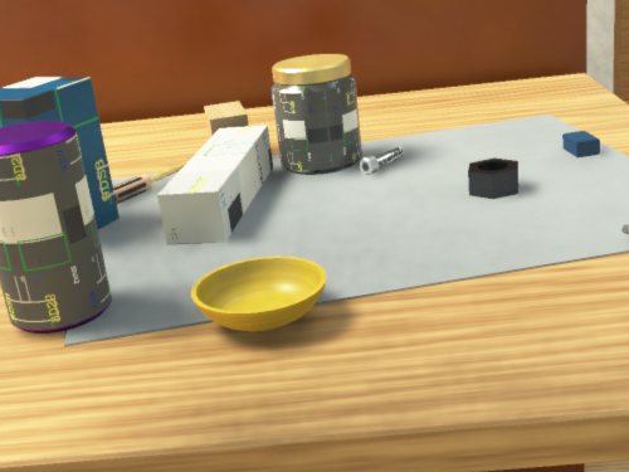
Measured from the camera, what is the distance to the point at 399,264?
1.960ft

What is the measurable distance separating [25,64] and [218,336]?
2.389 ft

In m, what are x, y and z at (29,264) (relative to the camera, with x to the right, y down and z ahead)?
(-0.172, 0.018, 0.536)

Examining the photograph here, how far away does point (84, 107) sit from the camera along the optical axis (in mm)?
709

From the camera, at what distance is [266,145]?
0.822 meters

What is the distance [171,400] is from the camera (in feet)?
1.531

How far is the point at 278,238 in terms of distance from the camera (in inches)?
26.34

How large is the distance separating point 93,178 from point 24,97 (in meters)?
0.093

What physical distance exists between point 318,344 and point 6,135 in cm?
22.7

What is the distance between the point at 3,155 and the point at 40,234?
5.2cm

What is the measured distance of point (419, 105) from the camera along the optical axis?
1.028 m

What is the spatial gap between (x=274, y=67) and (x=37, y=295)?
34.5 cm

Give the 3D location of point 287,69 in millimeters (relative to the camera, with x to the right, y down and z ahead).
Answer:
(-24, -146, 783)

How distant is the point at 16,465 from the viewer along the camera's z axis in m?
0.429

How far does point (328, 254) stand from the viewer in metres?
0.628

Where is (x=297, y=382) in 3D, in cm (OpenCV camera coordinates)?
(-0.9, 7.8, 47.1)

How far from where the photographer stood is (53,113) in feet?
2.228
